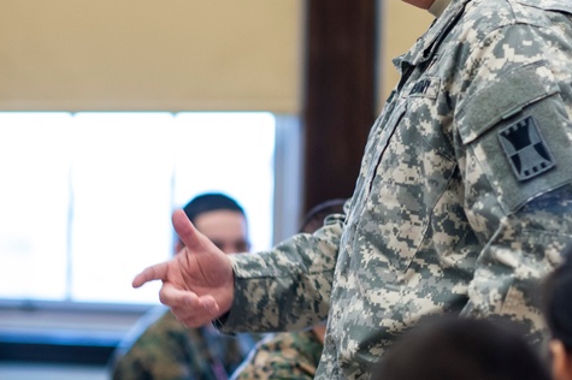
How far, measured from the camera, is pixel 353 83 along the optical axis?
27.7ft

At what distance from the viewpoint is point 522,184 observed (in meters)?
3.01

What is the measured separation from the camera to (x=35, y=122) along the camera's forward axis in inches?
364

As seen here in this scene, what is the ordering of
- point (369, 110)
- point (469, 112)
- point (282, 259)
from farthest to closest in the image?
point (369, 110) → point (282, 259) → point (469, 112)

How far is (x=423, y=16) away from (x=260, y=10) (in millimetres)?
613

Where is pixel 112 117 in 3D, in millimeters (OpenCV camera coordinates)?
(-582, -245, 9092)

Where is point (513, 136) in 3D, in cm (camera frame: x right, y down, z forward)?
(26, -6, 305)

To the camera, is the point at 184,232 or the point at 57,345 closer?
the point at 184,232

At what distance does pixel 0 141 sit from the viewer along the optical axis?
9.33 meters

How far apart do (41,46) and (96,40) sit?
213 mm

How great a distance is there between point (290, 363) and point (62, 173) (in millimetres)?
4449

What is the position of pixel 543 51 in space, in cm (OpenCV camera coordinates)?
(30, -16, 315)

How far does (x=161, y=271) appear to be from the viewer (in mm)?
3611

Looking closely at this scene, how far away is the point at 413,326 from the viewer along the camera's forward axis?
3.17 meters

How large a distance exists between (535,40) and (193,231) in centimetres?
57

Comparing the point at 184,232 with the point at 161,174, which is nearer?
the point at 184,232

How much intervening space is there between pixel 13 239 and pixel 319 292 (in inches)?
220

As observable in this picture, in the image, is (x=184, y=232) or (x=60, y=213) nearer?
(x=184, y=232)

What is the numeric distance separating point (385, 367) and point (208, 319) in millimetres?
1586

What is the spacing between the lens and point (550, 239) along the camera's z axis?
298 cm

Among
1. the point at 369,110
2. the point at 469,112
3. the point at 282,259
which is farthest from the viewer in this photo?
the point at 369,110

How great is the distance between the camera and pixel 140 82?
29.0ft

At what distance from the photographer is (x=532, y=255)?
2.96 m
